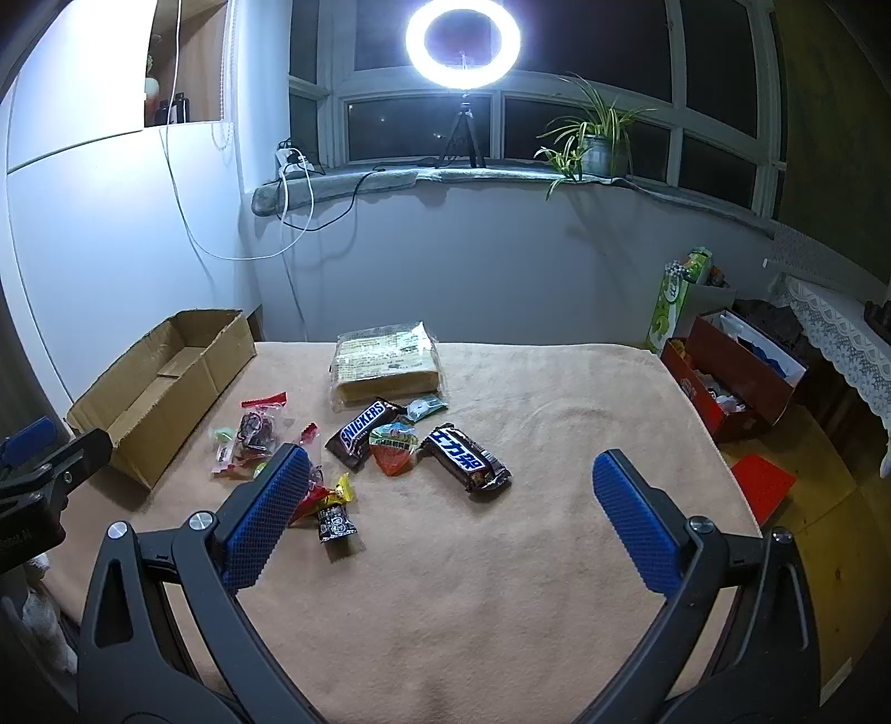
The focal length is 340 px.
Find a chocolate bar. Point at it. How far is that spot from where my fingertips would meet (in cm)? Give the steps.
Where the fingertips would meet: pixel (450, 447), depth ≈ 12.9 cm
Chocolate bar: pixel (471, 463), depth ≈ 26.0 cm
Ahead = object depth − fingertip depth = 26.0 − 12.9 = 13.1 cm
Right of the fingertips ≈ 1.8 cm
Down from the fingertips ≈ 5.1 cm
Total distance = √(ahead² + right² + down²) = √(13.1² + 1.8² + 5.1²) = 14.2 cm
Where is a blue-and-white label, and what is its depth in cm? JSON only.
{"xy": [446, 443], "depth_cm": 27.6}
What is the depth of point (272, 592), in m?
0.170
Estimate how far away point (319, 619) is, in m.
0.160
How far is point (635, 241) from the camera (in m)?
0.735
